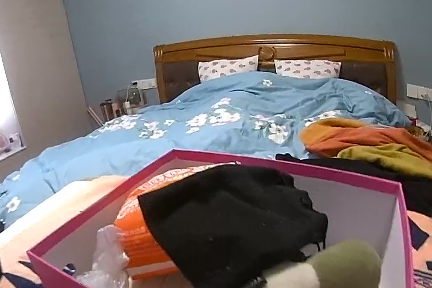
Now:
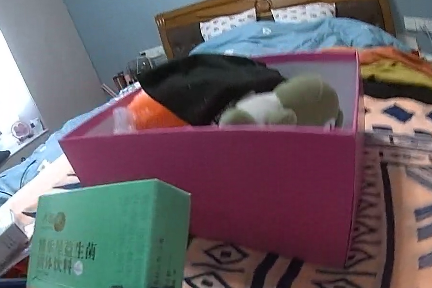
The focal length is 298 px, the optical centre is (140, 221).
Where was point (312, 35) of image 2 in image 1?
[313, 94]
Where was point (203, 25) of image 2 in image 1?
[202, 65]
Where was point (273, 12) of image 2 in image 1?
[276, 62]
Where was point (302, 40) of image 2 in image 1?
[302, 98]
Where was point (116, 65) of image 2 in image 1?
[106, 92]
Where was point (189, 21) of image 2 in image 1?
[187, 58]
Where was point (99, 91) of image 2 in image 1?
[83, 114]
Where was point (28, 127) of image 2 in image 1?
[7, 141]
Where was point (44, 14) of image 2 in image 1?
[43, 25]
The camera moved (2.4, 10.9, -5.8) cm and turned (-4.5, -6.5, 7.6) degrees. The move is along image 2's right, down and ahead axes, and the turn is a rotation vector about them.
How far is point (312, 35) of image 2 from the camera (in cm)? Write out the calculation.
Match in image 1: (313, 94)
Lens distortion: too large to triangulate
Depth ≈ 111.9 cm
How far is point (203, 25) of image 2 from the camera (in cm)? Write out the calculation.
Match in image 1: (202, 65)
Lens distortion: too large to triangulate
Depth ≈ 176.1 cm
